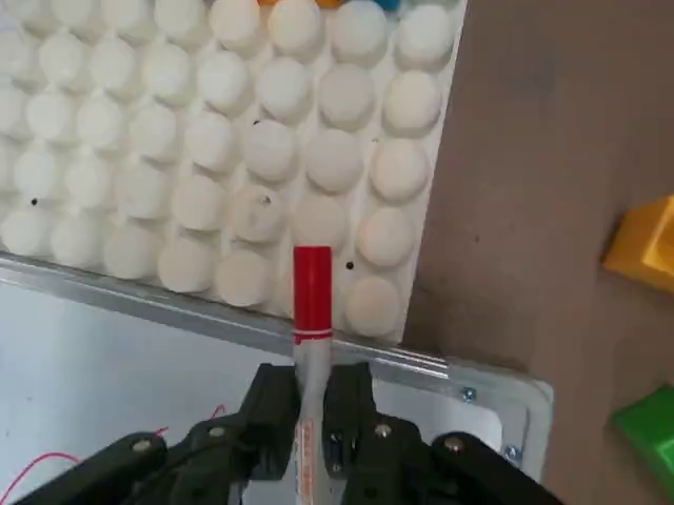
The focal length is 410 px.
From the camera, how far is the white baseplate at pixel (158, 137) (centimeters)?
Maybe 20.4 centimeters.

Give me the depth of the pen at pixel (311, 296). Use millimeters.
126 millimeters or so.

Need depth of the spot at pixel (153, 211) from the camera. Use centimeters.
The camera is 20.4 centimeters from the spot at pixel (153, 211).

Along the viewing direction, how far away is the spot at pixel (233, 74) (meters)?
Looks like 0.198 meters.

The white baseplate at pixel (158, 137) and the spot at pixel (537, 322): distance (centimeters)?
Around 21.2 centimeters.

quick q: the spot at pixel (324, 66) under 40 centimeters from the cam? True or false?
true

